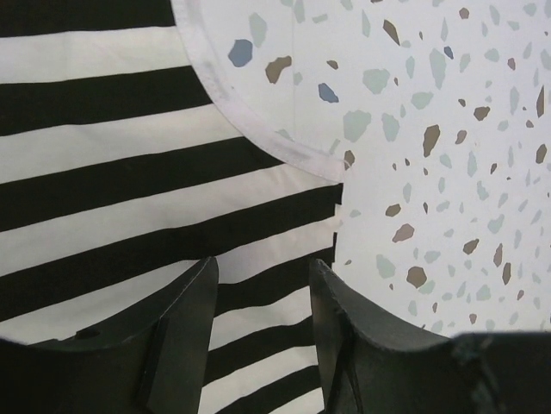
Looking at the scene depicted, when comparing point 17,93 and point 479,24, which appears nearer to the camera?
point 17,93

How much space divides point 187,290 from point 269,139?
11.2 cm

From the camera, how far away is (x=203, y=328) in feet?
0.38

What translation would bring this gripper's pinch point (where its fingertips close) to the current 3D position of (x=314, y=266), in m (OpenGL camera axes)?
(0.021, 0.002, 0.017)

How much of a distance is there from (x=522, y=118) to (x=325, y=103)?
0.650 feet

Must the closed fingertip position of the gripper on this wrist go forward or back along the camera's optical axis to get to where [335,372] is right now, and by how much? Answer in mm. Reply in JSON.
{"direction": "back", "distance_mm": 65}

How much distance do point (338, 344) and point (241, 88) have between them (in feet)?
0.48

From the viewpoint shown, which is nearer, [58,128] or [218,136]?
[58,128]

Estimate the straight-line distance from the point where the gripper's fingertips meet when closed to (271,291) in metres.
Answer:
0.06

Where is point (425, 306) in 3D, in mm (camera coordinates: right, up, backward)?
(114, -76, -262)

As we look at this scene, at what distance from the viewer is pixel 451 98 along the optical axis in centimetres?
24.7

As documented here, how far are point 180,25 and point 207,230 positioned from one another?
104 mm

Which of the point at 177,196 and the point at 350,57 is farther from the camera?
the point at 350,57

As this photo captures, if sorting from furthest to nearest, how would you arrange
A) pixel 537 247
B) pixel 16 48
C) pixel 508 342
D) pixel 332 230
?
pixel 537 247 → pixel 332 230 → pixel 16 48 → pixel 508 342

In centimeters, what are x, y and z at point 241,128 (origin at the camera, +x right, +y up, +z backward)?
(-2.2, 4.4, -18.3)

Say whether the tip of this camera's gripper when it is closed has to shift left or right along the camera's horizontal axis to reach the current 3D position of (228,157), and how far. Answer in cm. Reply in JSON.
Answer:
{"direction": "left", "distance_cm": 2.0}

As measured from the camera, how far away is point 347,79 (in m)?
0.21

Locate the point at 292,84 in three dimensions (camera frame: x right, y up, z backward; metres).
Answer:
(0.006, 0.072, -0.193)

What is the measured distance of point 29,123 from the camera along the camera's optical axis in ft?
0.47

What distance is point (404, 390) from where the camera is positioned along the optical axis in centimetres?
4.8

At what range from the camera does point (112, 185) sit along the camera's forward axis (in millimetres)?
159

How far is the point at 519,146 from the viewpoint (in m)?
0.29

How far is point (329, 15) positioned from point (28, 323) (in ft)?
0.74

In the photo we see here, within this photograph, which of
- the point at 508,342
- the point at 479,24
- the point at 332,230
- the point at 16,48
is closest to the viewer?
the point at 508,342

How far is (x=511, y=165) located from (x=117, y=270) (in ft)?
1.03

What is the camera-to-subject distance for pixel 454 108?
0.819 feet

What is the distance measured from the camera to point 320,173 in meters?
0.21
